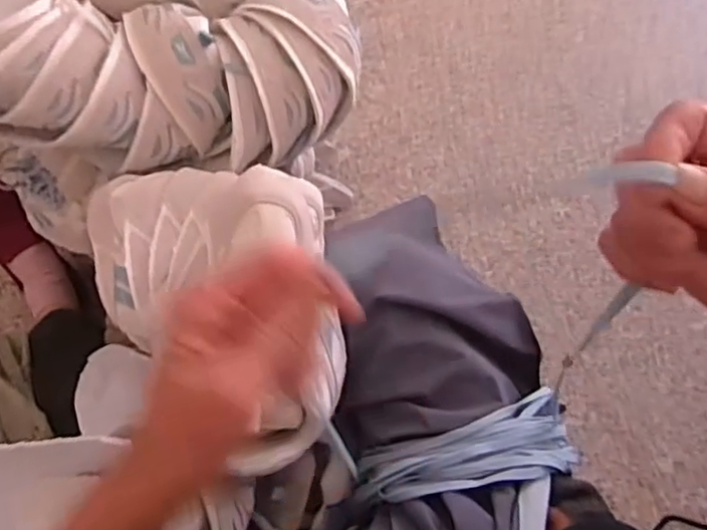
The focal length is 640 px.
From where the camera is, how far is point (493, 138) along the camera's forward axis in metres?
1.16

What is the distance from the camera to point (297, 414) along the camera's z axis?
1.626ft

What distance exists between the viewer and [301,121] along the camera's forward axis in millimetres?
681

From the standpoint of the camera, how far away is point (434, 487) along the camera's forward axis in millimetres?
501

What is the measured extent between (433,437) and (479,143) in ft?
2.44

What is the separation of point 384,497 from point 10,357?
20.80 inches

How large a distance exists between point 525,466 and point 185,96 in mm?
477

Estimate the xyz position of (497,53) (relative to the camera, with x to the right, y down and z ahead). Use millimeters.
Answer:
(278, -408, 1236)

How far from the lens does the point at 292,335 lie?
10.76 inches

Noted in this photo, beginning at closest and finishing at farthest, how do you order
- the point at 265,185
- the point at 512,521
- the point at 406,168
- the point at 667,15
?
the point at 512,521, the point at 265,185, the point at 406,168, the point at 667,15

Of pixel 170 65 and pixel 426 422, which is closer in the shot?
pixel 426 422

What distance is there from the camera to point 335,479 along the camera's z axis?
0.58 meters

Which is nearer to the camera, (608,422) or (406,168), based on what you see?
(608,422)

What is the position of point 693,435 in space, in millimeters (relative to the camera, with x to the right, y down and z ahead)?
(519, 260, 978)

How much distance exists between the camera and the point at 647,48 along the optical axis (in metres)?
1.25

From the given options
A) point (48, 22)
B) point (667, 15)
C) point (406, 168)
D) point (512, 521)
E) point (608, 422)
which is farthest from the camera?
point (667, 15)

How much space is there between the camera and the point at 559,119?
1.18 m

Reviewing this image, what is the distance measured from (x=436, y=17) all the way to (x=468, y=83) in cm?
17.2

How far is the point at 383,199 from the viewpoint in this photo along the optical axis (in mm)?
1130

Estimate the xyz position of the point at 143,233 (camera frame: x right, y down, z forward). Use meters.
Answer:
(-0.208, -0.031, 0.633)

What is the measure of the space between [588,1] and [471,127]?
40.3cm

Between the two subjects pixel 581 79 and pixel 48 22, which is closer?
pixel 48 22

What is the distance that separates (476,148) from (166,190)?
674 mm
